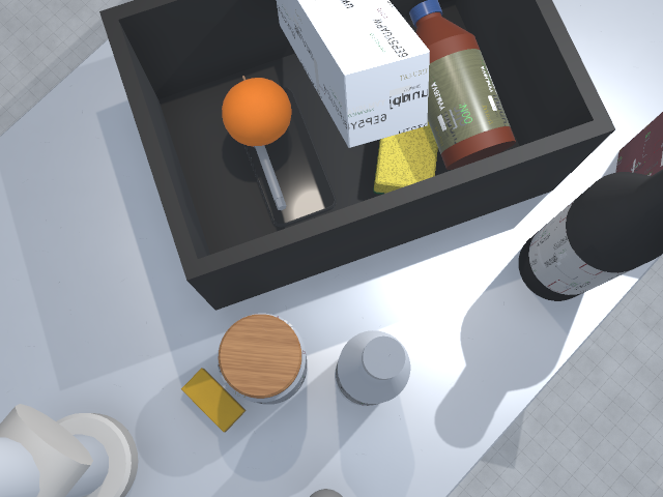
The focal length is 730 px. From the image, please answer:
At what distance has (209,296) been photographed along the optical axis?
0.680 metres

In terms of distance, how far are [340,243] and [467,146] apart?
0.150m

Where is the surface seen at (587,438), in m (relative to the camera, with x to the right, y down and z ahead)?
(0.472, 0.350, 1.369)

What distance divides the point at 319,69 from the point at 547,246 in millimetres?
264

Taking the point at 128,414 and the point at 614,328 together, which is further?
the point at 614,328

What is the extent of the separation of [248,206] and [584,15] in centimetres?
43.9

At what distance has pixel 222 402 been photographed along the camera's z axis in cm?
71.5

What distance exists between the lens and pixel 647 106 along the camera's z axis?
0.815 metres

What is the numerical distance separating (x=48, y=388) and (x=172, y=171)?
0.890 ft

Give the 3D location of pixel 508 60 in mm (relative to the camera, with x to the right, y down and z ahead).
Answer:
(179, -191, 751)

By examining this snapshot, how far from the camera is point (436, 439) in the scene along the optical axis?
2.395 feet

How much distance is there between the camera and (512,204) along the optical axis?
78.2 cm

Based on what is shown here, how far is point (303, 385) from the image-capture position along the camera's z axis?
0.739 m

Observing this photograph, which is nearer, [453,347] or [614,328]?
[453,347]

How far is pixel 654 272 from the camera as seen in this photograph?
1.443m

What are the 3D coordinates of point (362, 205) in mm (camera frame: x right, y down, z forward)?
(25, -36, 607)

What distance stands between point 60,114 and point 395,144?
0.373 m

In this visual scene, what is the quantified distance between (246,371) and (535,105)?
1.253ft

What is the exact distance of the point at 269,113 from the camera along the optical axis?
69.9cm

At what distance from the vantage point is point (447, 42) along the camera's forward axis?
0.690m
